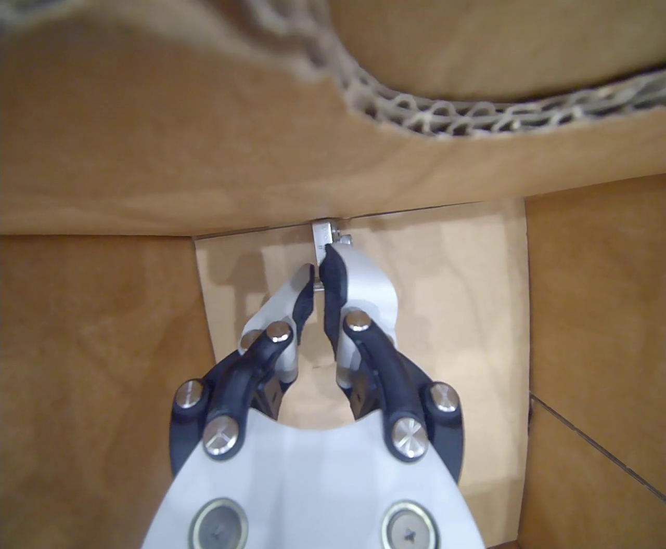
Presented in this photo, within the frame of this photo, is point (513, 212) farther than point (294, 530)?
Yes

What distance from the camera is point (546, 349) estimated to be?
0.154 meters

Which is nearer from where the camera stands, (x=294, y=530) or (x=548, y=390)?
(x=294, y=530)

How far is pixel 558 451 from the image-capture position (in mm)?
144

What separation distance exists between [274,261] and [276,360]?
90mm

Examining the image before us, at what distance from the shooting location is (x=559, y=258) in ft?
0.453

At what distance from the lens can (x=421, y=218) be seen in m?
0.160

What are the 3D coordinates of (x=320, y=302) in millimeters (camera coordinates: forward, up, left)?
(166, -24, 3)

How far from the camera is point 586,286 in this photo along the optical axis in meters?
0.122

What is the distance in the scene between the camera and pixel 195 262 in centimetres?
16.5

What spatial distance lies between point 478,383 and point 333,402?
0.104 metres

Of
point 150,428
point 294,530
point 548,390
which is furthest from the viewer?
point 548,390

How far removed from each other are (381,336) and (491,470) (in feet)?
0.652

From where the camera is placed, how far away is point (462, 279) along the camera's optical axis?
0.539 ft

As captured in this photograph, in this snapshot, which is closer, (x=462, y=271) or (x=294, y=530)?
(x=294, y=530)

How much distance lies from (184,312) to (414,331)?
14.8cm

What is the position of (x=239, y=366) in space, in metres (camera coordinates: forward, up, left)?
(0.076, -0.031, 0.026)

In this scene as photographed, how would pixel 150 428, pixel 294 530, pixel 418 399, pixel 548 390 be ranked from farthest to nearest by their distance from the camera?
pixel 548 390, pixel 150 428, pixel 418 399, pixel 294 530

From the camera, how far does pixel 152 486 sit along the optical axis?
10.9 centimetres

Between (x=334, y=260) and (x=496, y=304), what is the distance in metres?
0.127

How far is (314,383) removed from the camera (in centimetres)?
17.1

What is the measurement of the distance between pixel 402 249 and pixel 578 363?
120mm

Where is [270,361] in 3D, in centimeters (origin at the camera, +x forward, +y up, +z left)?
(8.0, -3.0, 1.7)
